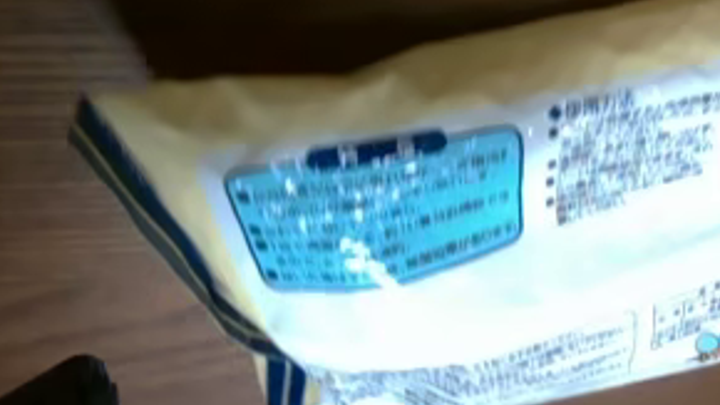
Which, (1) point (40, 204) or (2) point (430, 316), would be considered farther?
(1) point (40, 204)

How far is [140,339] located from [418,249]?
11.4 centimetres

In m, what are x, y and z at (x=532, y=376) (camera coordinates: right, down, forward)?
(0.048, 0.047, 0.223)

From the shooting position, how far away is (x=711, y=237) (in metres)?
0.199

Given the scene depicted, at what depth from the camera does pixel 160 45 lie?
17.6cm

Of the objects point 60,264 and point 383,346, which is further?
point 60,264

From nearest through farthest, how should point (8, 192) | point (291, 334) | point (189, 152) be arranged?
point (189, 152)
point (291, 334)
point (8, 192)

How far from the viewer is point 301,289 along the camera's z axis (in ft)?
0.559

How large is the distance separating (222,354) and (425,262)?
10.7 centimetres

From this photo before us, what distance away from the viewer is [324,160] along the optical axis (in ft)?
0.499

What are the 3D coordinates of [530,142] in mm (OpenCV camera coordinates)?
(35, -12, 161)

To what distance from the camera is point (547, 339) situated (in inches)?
8.21

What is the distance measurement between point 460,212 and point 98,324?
126 millimetres

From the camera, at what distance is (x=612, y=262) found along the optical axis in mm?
194

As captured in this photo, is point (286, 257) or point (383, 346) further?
point (383, 346)

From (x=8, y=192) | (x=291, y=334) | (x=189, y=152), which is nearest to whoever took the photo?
(x=189, y=152)

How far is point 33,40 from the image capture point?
0.571 feet

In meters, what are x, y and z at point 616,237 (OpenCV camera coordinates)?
(0.061, 0.008, 0.187)

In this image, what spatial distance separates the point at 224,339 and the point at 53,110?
94 millimetres

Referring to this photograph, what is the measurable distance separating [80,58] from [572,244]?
0.379ft

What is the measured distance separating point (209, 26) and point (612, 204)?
97 millimetres

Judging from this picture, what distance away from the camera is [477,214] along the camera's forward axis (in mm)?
169

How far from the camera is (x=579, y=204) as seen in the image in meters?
0.176
